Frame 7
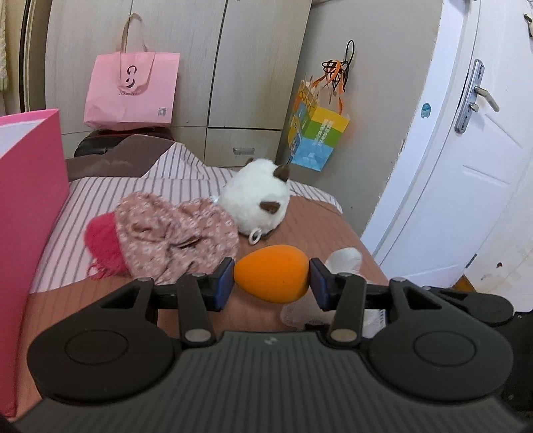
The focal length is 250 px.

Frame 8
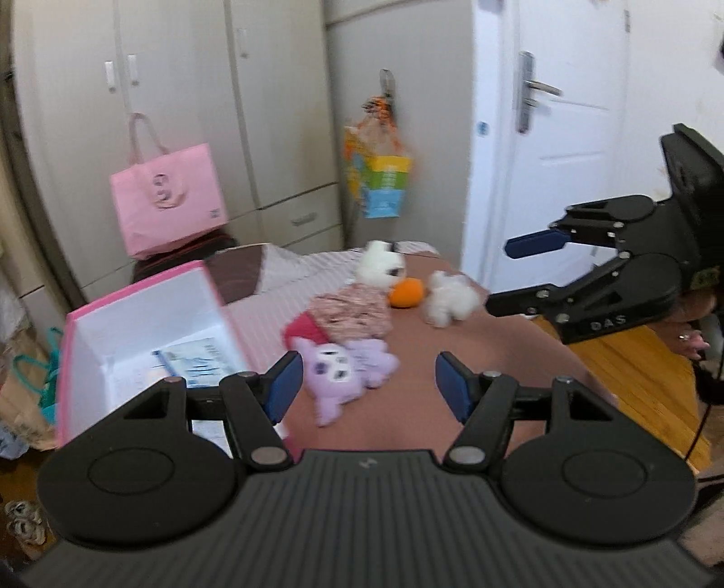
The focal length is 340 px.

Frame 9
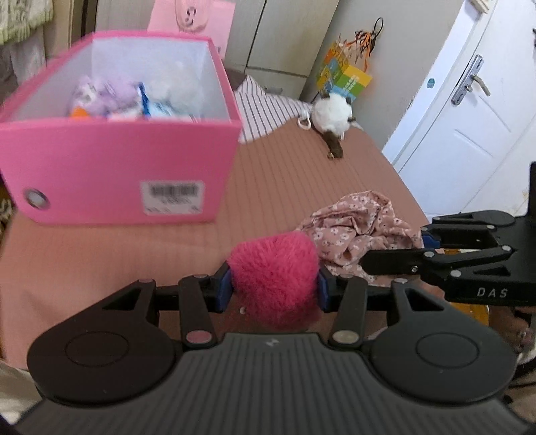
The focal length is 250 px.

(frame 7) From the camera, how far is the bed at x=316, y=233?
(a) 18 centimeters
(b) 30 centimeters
b
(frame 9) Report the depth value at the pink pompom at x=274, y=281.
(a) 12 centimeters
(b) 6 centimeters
a
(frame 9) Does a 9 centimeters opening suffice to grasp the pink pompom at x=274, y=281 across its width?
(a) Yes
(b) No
a
